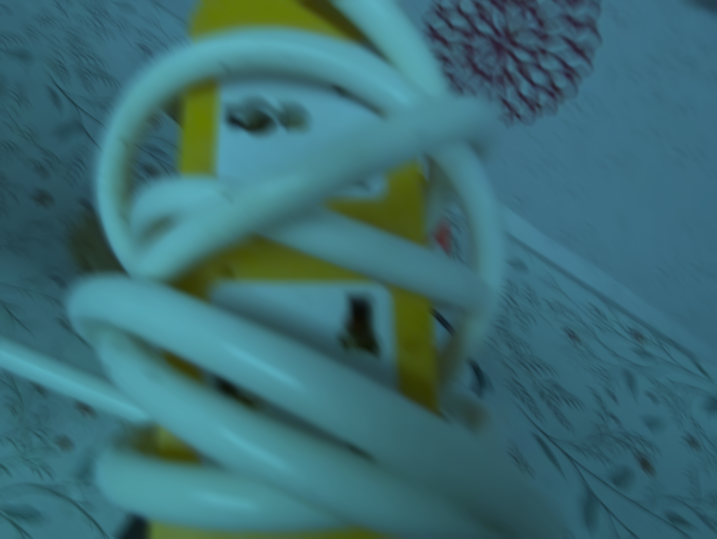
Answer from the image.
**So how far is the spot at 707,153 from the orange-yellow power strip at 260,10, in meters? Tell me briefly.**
Roughly 0.555 m.

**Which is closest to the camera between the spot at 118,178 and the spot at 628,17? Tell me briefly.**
the spot at 118,178

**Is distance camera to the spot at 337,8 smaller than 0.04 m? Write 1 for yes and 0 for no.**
0

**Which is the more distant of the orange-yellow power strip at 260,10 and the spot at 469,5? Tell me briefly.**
The spot at 469,5, it's more distant.

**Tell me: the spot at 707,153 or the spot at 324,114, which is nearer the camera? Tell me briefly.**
It looks like the spot at 324,114 is nearer.

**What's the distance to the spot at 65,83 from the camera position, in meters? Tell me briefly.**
Roughly 0.489 m from the viewpoint.

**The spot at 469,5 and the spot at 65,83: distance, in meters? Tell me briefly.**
Approximately 0.464 m.

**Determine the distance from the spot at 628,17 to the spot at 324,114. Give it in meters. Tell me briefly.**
Approximately 0.492 m.

